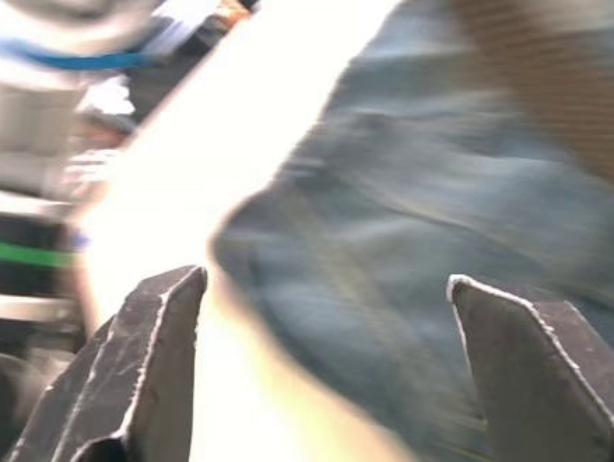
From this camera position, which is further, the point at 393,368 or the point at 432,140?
the point at 432,140

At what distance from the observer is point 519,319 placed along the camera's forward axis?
0.082m

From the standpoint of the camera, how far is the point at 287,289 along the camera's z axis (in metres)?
0.278

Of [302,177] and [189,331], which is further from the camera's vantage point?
[302,177]

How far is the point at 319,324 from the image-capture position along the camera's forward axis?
0.817 ft

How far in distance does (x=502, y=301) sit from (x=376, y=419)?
0.143m

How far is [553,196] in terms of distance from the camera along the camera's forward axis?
0.667 feet

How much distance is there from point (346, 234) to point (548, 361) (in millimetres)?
204

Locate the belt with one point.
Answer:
(546, 69)

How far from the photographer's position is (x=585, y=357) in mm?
69

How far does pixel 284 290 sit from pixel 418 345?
9.2 centimetres

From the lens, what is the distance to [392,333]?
0.713 ft

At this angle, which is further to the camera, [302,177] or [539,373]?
[302,177]

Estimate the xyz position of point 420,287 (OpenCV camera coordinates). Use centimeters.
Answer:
(4.5, 2.3, 22.1)

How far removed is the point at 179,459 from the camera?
0.075 meters

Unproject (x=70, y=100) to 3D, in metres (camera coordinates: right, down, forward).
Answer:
(-0.104, -0.058, 0.237)

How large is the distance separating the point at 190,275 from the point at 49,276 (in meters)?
0.211

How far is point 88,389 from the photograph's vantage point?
64 mm
